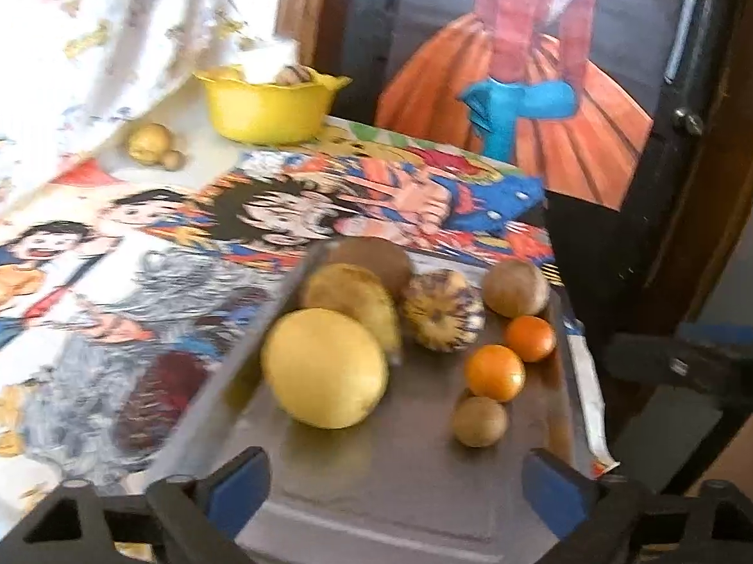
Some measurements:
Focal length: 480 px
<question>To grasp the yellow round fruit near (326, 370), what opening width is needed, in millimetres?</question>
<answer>62 mm.</answer>
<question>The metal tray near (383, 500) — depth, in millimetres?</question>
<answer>210 mm.</answer>
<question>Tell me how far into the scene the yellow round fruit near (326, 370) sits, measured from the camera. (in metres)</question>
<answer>0.213 m.</answer>
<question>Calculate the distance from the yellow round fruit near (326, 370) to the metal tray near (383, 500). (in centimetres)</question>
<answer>6.5 cm.</answer>
